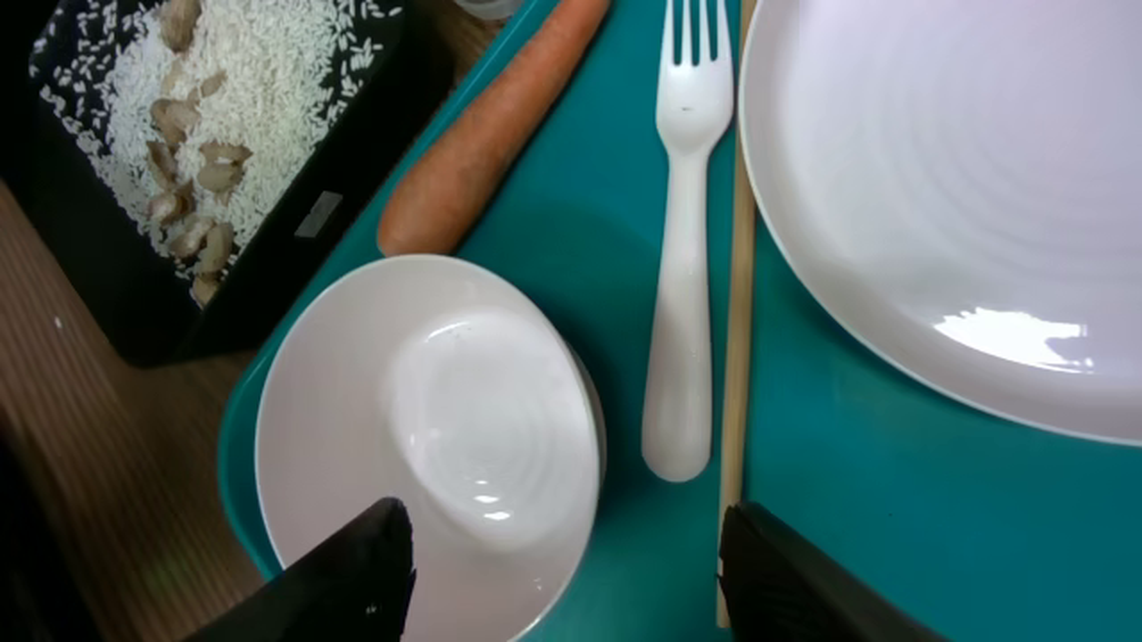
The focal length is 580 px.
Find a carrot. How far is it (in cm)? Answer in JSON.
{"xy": [450, 184], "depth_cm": 20.2}
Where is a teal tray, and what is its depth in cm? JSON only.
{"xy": [973, 510], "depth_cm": 15.9}
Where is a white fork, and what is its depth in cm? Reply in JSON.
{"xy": [696, 86], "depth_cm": 19.0}
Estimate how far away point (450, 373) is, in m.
0.22
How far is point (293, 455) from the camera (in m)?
0.20
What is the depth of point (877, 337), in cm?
15.9
